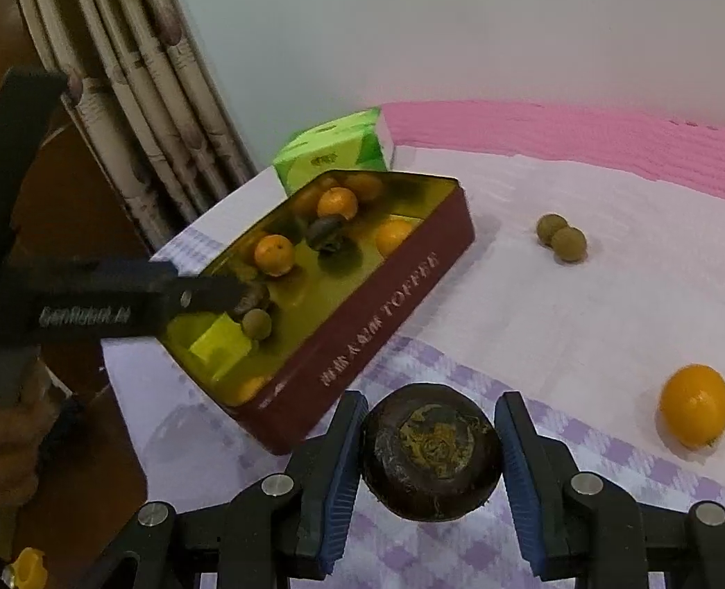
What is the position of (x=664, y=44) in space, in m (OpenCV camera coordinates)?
(0.310, -0.275, 0.312)

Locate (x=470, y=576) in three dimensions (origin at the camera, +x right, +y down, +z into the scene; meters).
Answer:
(0.043, 0.127, 0.157)

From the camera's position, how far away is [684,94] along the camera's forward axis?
333 mm

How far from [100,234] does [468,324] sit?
1.301 metres

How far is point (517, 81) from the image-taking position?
0.498 metres

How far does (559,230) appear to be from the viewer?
273mm

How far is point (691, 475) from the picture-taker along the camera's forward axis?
5.58 inches

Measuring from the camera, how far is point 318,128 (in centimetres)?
50.7

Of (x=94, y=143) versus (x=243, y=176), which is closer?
(x=94, y=143)

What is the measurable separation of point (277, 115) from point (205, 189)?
39.2 centimetres

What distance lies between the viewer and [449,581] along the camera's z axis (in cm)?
15.9

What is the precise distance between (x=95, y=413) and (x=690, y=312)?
5.527ft

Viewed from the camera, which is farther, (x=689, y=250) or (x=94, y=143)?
(x=94, y=143)

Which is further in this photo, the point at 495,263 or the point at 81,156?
the point at 81,156

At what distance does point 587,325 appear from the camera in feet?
0.758

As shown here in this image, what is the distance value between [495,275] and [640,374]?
0.424ft

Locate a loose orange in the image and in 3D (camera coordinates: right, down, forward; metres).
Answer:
(694, 406), at (0.142, 0.050, 0.140)

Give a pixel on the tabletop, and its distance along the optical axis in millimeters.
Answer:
[677,275], 225 millimeters

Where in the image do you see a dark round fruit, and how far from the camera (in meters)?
(431,462), 0.097 meters

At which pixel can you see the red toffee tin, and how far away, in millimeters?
(379, 309), 274 millimeters

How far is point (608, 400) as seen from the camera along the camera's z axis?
0.626ft
